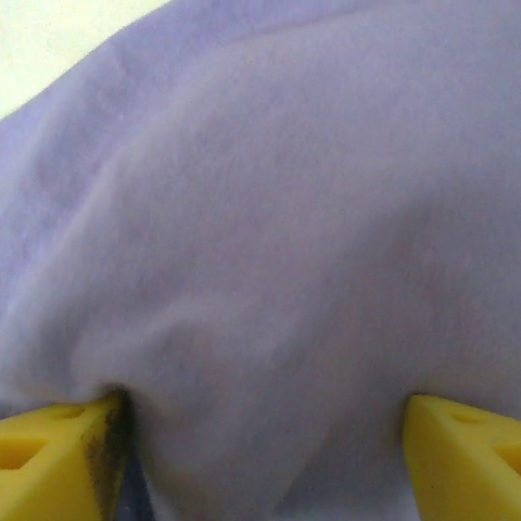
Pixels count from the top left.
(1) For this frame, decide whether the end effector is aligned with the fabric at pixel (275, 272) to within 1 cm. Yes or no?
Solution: No.
